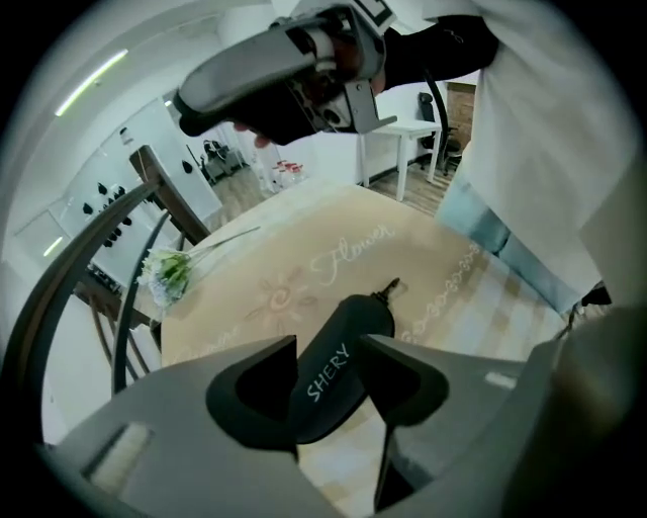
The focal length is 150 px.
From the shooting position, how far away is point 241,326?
0.670 feet

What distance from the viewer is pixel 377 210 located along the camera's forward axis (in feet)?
1.01

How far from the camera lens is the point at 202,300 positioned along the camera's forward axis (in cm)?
24.8

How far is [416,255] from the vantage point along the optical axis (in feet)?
0.73

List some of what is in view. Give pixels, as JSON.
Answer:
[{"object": "case", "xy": [345, 350]}]

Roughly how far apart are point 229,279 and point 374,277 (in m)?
0.26

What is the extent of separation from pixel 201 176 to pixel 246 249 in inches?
121.16

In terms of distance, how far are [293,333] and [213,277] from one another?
22.4 centimetres

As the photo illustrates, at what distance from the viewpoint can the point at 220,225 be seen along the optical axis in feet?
7.05

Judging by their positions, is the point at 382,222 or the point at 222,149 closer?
the point at 382,222

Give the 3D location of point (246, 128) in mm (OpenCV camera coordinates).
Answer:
(-74, -124, 106)

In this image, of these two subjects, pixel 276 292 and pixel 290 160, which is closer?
pixel 276 292

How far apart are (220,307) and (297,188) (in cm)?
39.5

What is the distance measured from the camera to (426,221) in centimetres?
26.5

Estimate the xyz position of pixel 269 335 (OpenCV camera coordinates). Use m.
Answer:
(-0.076, 0.101, 0.190)

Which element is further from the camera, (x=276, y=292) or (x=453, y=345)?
(x=276, y=292)

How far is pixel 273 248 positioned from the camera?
29.6 centimetres

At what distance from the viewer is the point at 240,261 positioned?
0.963 ft
